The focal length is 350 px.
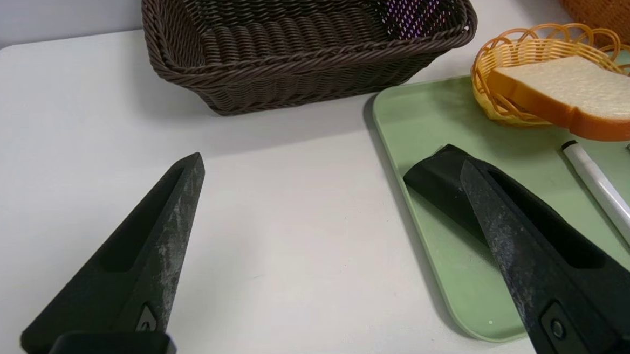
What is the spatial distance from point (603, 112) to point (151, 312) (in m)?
0.357

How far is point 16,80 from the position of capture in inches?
15.33

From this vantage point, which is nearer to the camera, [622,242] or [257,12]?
[622,242]

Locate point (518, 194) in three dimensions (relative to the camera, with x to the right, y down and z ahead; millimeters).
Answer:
(56, 5, 97)

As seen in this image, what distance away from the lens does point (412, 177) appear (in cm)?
32.4

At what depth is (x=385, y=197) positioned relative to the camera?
13.44 inches

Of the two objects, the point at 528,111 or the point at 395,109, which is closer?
the point at 528,111

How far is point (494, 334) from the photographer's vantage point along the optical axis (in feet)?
0.937

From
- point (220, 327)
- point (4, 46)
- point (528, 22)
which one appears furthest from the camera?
point (528, 22)

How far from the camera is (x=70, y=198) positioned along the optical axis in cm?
32.5

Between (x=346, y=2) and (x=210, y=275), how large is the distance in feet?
1.215

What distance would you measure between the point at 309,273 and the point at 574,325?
0.246 metres

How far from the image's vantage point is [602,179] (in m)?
0.345

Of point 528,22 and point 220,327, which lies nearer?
point 220,327

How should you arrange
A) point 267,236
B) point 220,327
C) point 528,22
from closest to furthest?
1. point 220,327
2. point 267,236
3. point 528,22

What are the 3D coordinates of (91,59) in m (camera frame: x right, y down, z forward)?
(-0.270, -0.143, 0.409)

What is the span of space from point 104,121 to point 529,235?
40.5 centimetres

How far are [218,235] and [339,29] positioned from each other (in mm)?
294

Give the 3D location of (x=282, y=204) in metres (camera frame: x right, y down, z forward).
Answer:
(-0.031, 0.026, 0.333)

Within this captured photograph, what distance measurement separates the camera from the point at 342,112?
0.388 meters

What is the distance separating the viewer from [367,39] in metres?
0.431

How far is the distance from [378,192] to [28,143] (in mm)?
366

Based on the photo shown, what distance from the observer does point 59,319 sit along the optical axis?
6.1cm
